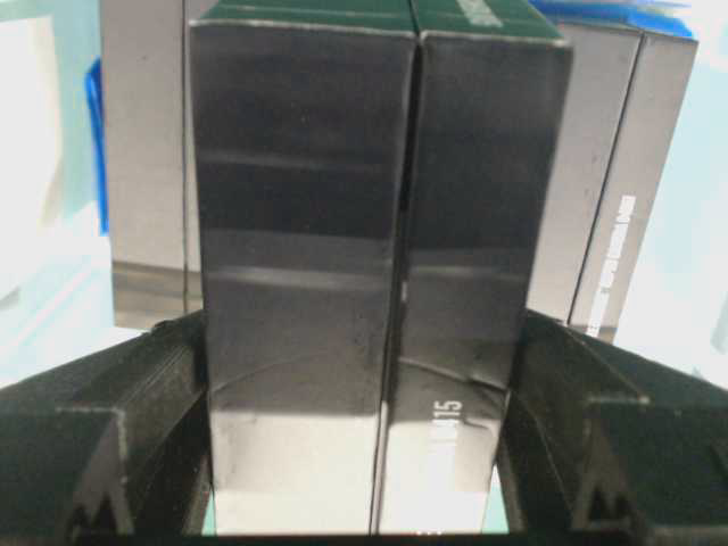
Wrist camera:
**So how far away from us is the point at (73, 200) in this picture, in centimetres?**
34.4 centimetres

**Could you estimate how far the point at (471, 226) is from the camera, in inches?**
4.3 inches

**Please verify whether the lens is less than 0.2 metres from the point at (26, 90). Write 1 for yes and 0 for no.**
0

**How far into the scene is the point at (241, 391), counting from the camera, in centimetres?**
12.5 centimetres

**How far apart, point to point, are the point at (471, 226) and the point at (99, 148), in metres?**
0.282 metres

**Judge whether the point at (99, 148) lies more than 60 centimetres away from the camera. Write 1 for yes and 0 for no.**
0

